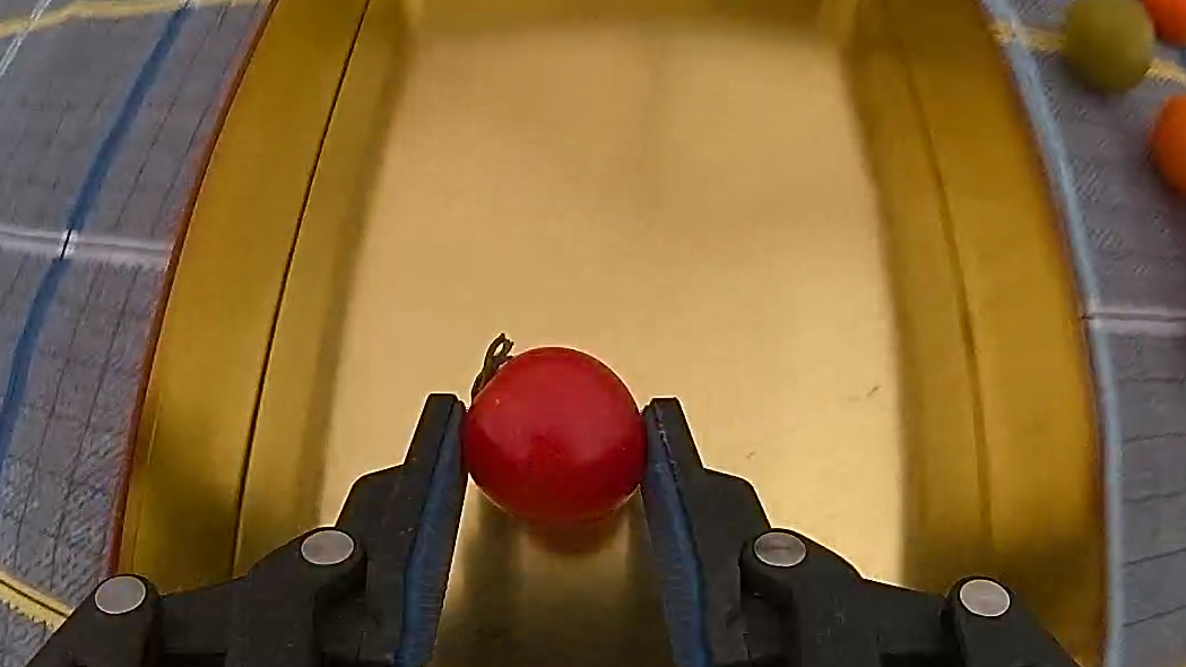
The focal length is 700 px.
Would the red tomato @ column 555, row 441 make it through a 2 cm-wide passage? no
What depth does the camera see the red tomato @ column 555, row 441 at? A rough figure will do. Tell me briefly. The red tomato @ column 555, row 441 lies at roughly 11 cm from the camera.
